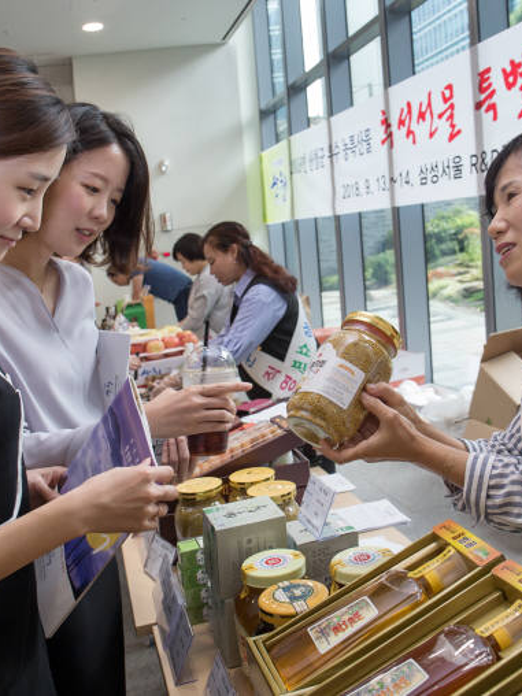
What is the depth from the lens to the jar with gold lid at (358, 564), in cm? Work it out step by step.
Opposite edges: (332, 583), (390, 549)
Real size parallel to the image plane ≈ 10.4 cm
Size in pixels = √((390 − 332)² + (583 − 549)²) = 67 px
Focal length ≈ 690 px
Depth = focal length × real size / size in pixels = 690 × 10.4 / 67 = 107.1 cm
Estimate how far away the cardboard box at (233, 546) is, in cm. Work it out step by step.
Opposite edges: (233, 502), (233, 599)
Real size parallel to the image plane ≈ 15.6 cm
Size in pixels = 599 − 502 = 97 px
Depth = focal length × real size / size in pixels = 690 × 15.6 / 97 = 111.0 cm
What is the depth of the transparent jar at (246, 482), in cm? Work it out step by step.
Opposite edges: (227, 499), (273, 468)
Real size parallel to the image plane ≈ 11.6 cm
Size in pixels = √((273 − 227)² + (499 − 468)²) = 55 px
Depth = focal length × real size / size in pixels = 690 × 11.6 / 55 = 145.5 cm
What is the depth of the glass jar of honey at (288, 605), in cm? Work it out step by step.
Opposite edges: (258, 624), (328, 588)
Real size parallel to the image plane ≈ 11.0 cm
Size in pixels = √((328 − 258)² + (624 − 588)²) = 79 px
Depth = focal length × real size / size in pixels = 690 × 11.0 / 79 = 96.1 cm
